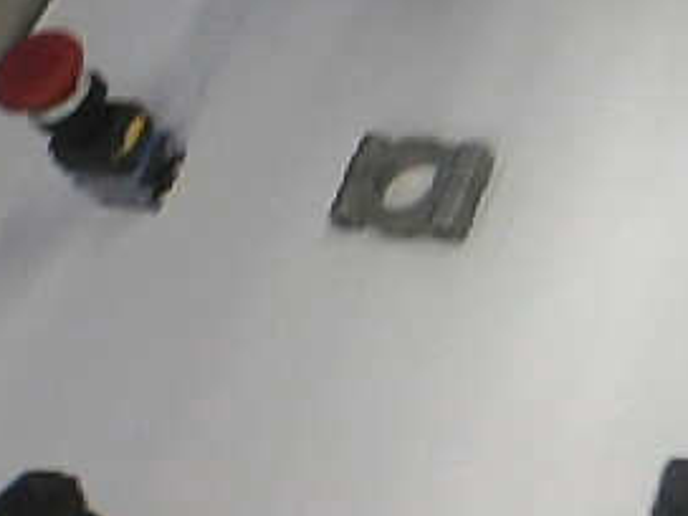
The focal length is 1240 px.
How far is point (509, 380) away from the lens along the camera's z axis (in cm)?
38.9

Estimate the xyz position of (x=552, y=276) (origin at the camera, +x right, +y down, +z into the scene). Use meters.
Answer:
(0.068, 0.006, 0.403)

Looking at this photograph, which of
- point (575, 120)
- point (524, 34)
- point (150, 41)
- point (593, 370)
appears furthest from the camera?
point (150, 41)

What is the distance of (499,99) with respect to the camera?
0.45 meters

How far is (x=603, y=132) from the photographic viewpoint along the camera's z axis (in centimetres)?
42.6

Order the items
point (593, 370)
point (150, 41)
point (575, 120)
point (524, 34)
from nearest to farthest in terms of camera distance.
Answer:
point (593, 370), point (575, 120), point (524, 34), point (150, 41)

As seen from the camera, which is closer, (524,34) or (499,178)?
(499,178)

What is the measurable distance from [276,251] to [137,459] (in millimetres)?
89

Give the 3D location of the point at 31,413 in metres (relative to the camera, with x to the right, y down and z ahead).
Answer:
(-0.115, 0.058, 0.462)

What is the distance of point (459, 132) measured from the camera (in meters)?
0.45

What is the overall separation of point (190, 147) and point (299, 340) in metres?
0.11

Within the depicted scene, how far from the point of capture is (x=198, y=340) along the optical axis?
0.45 metres

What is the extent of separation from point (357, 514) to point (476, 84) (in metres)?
0.17

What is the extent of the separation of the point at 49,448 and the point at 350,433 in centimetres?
11.8

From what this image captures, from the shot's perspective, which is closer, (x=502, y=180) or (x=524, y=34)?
(x=502, y=180)

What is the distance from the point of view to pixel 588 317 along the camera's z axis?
0.39 m

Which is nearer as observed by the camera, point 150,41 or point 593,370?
point 593,370

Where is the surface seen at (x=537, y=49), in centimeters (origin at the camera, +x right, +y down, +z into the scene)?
(7.1, -7.7, 45.9)

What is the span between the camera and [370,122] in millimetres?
473

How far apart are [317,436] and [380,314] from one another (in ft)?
0.15

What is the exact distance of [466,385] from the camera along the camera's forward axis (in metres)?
0.39

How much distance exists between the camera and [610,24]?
1.480ft

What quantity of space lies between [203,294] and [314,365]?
6.1 centimetres
